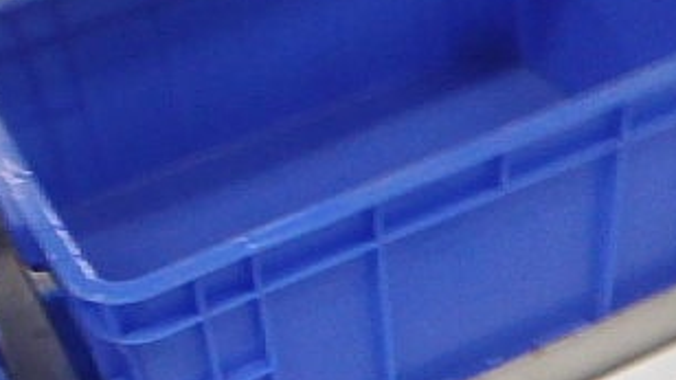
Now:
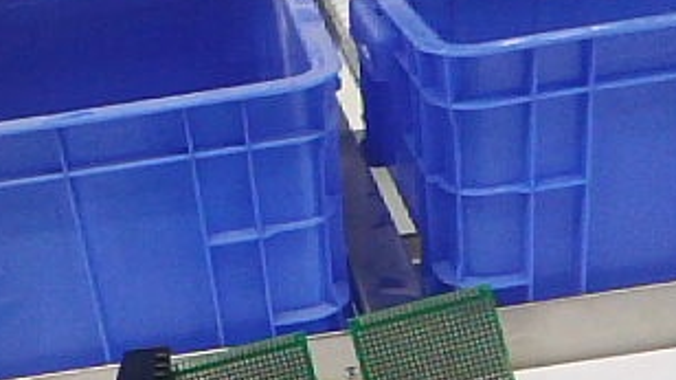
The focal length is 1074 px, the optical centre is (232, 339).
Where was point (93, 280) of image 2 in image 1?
out of view
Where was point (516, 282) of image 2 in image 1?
out of view
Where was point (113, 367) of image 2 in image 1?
out of view
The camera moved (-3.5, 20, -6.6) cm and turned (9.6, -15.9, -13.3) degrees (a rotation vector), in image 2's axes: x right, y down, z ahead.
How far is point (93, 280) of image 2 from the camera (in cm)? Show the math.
In image 1: out of view, so can't triangulate
Estimated depth ≈ 57.1 cm
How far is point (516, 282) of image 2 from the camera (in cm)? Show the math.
In image 1: out of view, so can't triangulate
Estimated depth ≈ 58.4 cm
